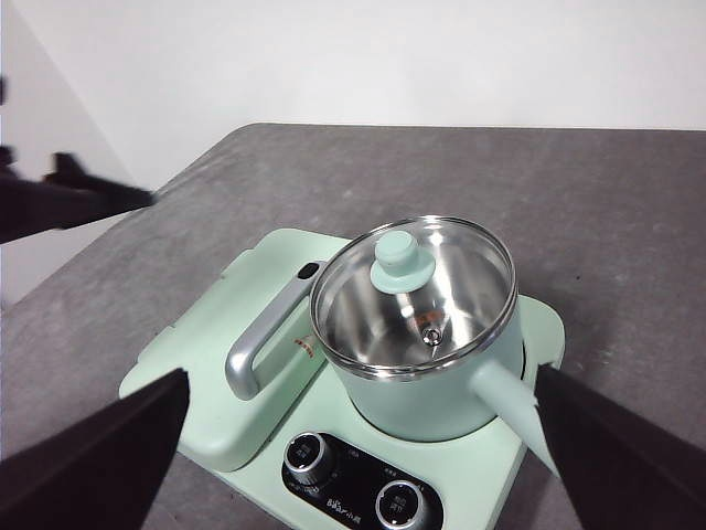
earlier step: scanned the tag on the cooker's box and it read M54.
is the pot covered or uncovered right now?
the pot is covered with a clear lid.
Tell me the distance from the viewpoint to the mint knob near (394,262). I need it in mm. Tell me briefly.
Approximately 345 millimetres.
What distance is the spot at pixel (538,444) from the camera at, in mm? Tell me briefly.
Close to 291 millimetres.
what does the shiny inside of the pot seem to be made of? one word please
metal
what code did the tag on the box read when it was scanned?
it read M54
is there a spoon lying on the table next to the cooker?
no, there's no spoon on the table.
